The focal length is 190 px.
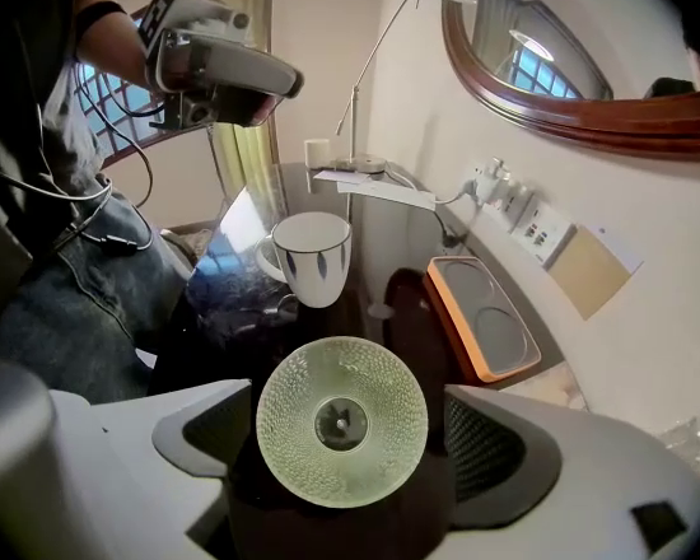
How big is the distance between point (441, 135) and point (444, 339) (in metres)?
0.58

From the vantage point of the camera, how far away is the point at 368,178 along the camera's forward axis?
56.4 centimetres

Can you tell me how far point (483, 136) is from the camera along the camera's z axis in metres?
0.32

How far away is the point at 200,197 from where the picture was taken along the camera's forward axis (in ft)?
4.40

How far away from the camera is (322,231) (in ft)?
0.68

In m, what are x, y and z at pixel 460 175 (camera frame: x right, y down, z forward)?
(0.279, -0.270, 0.419)

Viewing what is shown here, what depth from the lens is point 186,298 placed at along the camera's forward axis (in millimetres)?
221

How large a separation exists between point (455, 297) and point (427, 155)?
0.55 m

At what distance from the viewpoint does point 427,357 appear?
193 mm

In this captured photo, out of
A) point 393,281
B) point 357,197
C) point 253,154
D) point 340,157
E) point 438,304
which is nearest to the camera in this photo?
point 438,304

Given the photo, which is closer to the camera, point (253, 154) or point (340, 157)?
point (340, 157)

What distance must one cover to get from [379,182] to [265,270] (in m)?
0.48

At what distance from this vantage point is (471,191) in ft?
1.23

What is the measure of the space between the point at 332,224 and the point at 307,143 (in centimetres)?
56.1

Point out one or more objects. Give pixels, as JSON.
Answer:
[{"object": "pale green dimpled glass cup", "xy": [341, 420]}]

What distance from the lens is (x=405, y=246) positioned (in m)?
0.33

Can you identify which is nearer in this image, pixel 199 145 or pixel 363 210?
pixel 363 210

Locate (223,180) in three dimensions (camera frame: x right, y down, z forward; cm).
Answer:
(-90.5, -72.8, 115.4)
